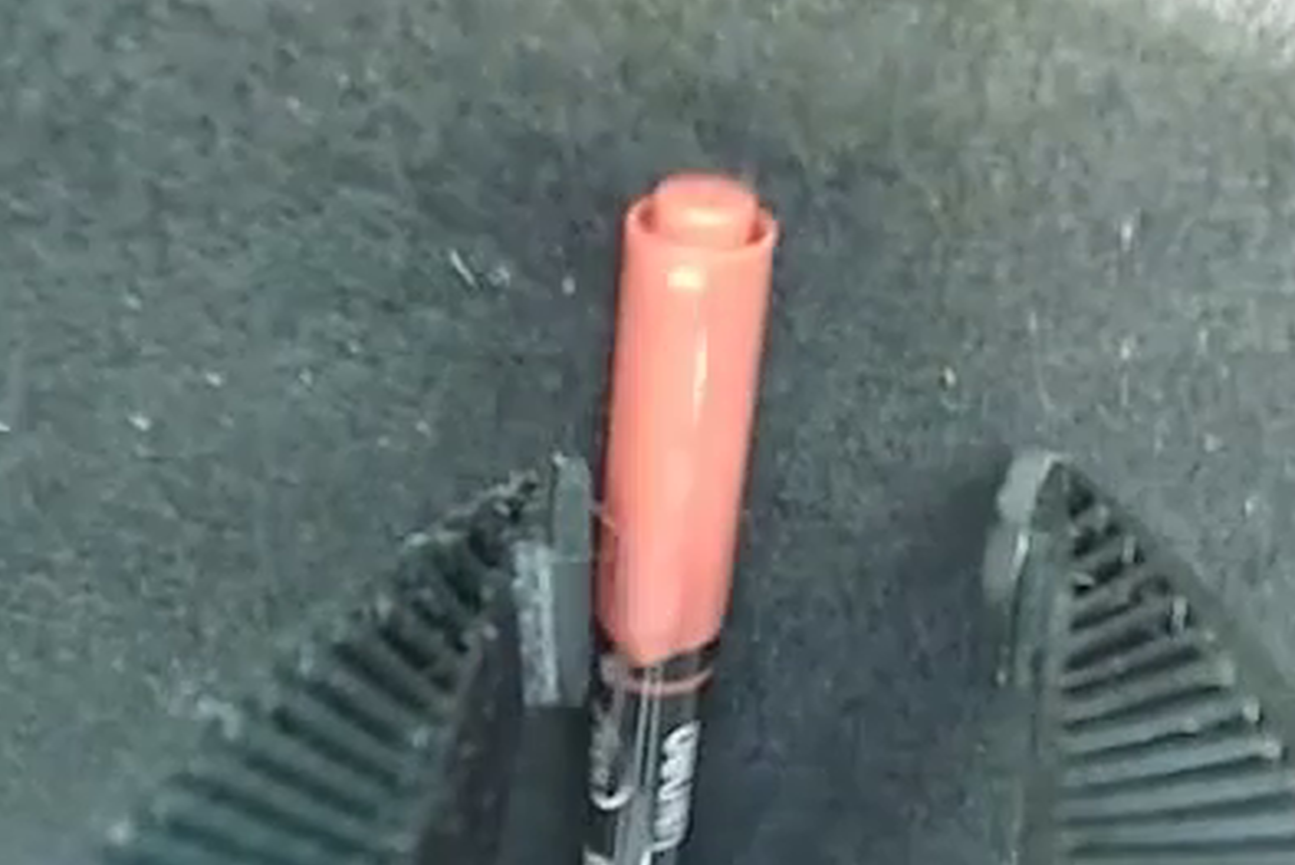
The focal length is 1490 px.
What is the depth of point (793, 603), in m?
0.147
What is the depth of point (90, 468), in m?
0.146
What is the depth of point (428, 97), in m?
0.128
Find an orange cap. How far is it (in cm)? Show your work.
Location: (701, 235)
Edge pixels: (661, 661), (705, 176)
Apparent size = sqrt((705 - 661)^2 + (661 - 176)^2) = 487 px
True size: about 4.2 cm
Distance from the camera = focal length * true size / apparent size = 1490 * 4.2 / 487 = 12.9 cm
